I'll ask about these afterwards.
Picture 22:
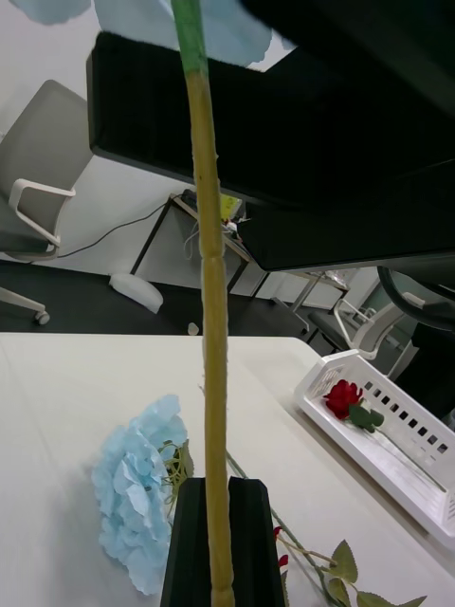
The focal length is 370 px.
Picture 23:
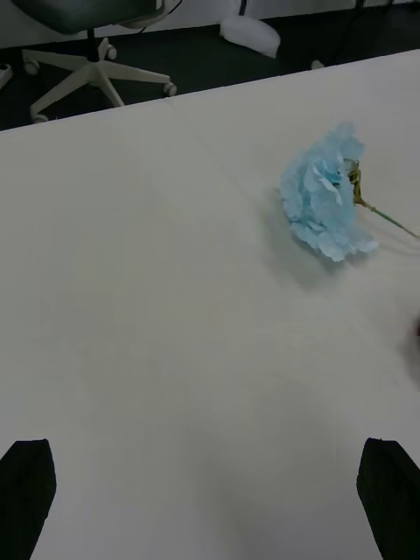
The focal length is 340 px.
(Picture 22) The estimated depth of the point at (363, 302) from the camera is 5.38 m.
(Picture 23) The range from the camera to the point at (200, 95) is 0.52 m.
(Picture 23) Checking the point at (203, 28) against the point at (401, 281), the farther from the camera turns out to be the point at (203, 28).
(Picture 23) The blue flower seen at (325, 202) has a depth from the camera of 0.36 m.
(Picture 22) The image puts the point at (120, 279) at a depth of 2.41 m.
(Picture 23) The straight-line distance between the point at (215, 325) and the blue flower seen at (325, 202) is 0.17 m.
